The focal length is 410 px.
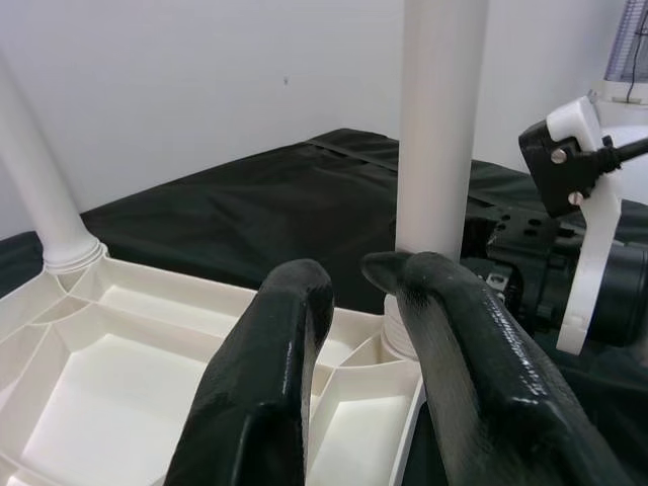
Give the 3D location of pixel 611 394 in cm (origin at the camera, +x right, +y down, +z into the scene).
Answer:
(20.3, 10.9, 29.3)

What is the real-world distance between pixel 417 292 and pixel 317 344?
23mm

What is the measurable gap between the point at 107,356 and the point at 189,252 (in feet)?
0.57

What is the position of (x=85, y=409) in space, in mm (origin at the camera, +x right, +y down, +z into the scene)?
(-170, 118, 289)

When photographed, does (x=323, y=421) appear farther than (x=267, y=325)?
Yes

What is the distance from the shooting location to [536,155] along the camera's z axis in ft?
0.61

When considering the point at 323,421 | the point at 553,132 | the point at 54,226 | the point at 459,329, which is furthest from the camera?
the point at 54,226

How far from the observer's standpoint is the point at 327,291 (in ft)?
0.29

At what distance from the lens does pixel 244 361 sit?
0.200 feet

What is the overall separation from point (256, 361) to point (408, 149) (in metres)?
0.17

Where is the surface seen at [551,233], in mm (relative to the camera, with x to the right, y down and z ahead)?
(109, -4, 200)

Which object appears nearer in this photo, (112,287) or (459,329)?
(459,329)

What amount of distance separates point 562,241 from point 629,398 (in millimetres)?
178

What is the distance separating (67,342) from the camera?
1.058ft

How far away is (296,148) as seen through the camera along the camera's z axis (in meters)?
0.76

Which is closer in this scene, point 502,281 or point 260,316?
point 260,316

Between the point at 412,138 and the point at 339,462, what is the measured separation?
0.18m

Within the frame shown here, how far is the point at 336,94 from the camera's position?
0.78 m

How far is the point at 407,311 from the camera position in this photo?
91 mm

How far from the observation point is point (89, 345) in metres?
0.33

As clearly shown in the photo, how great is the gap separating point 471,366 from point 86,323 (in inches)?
13.81

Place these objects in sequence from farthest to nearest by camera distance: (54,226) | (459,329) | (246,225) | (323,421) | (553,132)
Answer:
(246,225)
(54,226)
(323,421)
(553,132)
(459,329)

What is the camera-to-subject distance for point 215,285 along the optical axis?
37.1 cm
